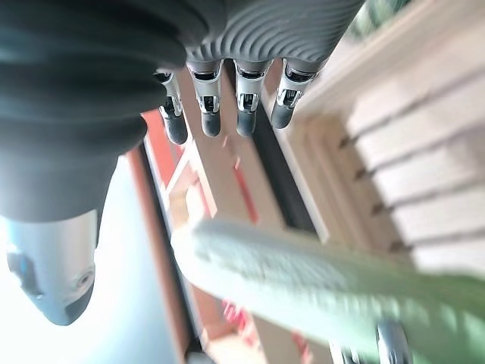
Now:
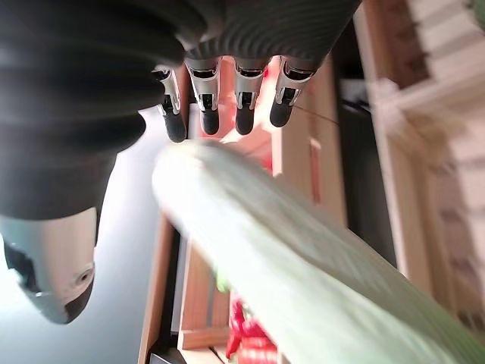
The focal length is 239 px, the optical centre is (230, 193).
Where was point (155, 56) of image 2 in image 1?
on the gripper
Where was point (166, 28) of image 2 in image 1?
on the gripper
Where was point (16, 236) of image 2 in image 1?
on the gripper
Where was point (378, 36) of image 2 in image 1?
hidden
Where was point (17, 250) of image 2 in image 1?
on the gripper
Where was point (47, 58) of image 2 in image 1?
on the gripper
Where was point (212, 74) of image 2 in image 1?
on the gripper
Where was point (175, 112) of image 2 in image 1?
on the gripper
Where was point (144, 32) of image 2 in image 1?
on the gripper
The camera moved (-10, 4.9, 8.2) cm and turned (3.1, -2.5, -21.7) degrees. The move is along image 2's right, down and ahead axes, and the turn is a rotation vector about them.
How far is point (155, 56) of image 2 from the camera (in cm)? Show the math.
In image 1: it moves with the camera, so can't triangulate
Depth ≈ 5.8 cm
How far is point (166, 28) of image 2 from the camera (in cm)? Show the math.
In image 1: it moves with the camera, so can't triangulate
Depth ≈ 5.6 cm
